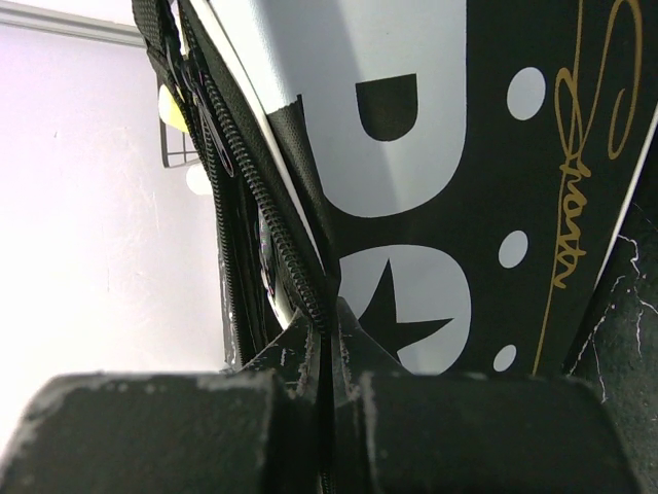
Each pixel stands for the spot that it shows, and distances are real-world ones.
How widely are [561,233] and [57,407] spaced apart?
21.2 centimetres

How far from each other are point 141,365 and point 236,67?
88.9cm

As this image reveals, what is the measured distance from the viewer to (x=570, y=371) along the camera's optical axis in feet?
0.83

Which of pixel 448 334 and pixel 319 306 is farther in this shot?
pixel 448 334

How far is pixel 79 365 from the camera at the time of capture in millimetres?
788

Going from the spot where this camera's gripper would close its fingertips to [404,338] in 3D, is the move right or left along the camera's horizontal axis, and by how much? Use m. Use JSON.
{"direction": "right", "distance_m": 0.032}

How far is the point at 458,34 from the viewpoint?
0.14 metres

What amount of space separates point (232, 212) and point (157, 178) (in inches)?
31.35

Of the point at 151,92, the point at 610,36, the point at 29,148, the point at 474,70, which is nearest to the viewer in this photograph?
the point at 474,70

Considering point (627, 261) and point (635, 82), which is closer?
point (635, 82)

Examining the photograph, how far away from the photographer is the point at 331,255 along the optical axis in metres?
0.12

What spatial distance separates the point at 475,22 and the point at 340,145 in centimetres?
6.8

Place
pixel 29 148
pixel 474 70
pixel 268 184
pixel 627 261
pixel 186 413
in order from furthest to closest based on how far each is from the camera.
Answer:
pixel 29 148 > pixel 627 261 > pixel 474 70 > pixel 268 184 > pixel 186 413

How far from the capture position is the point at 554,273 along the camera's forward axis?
0.20m

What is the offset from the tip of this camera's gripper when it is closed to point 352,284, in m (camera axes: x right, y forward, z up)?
(0.009, 0.005, 0.007)

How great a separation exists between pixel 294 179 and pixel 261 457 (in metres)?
0.09

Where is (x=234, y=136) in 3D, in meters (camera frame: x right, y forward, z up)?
(-0.025, 0.103, 0.030)

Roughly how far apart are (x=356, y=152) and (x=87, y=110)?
814 mm

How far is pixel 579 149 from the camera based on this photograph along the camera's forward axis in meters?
0.18

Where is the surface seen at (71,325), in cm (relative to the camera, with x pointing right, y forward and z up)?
(-50.9, 77.5, -14.4)

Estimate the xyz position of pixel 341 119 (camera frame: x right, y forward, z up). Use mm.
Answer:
(3, 132, 43)

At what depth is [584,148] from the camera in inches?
7.26

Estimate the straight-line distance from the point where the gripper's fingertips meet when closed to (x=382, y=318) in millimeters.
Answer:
28

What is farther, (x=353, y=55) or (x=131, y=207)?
(x=131, y=207)

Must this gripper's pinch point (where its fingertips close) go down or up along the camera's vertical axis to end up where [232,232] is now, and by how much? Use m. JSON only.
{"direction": "up", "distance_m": 0.026}

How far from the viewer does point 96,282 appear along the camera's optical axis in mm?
791

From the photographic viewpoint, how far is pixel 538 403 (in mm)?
33
